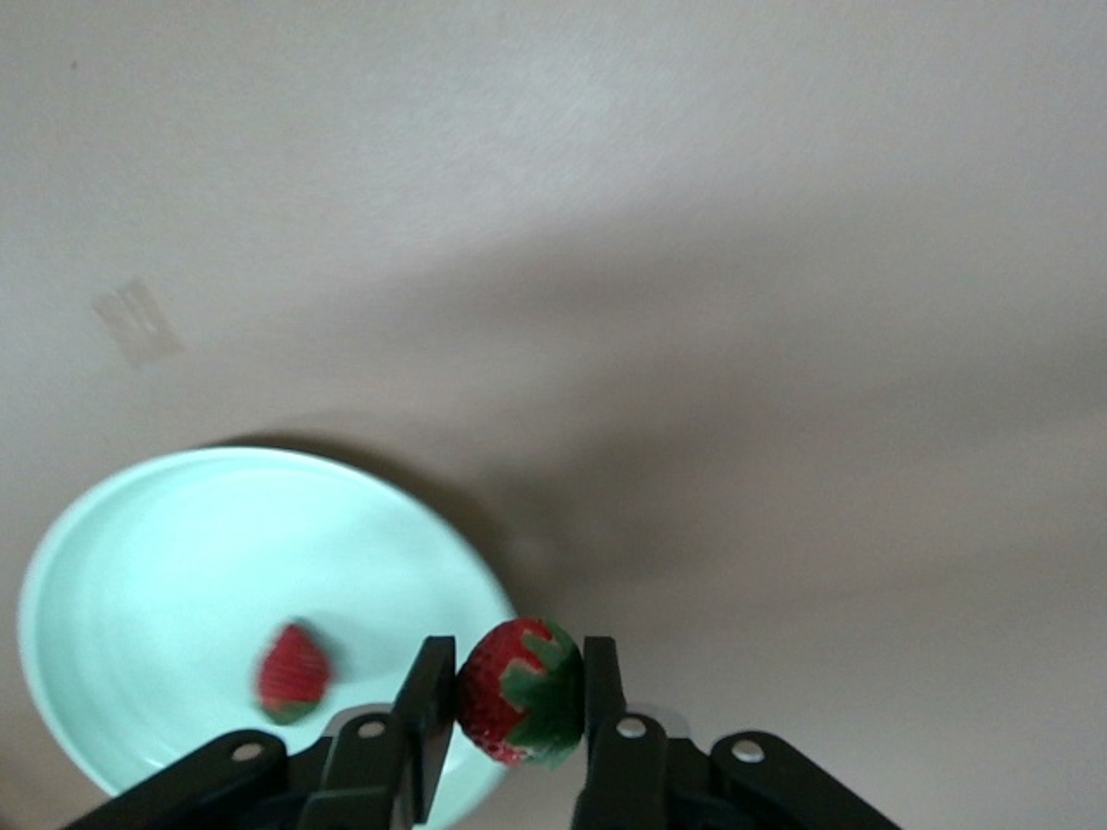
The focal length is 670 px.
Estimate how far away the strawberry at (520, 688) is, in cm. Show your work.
Actual size: about 3.0 cm
Edges: (520, 618), (520, 761)
Apparent size = 761 - 618 = 143 px
Depth = focal length * actual size / apparent size = 670 * 3.0 / 143 = 14.1 cm
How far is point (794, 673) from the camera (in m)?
0.294
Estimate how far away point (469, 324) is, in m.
0.247
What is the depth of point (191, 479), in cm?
25.1
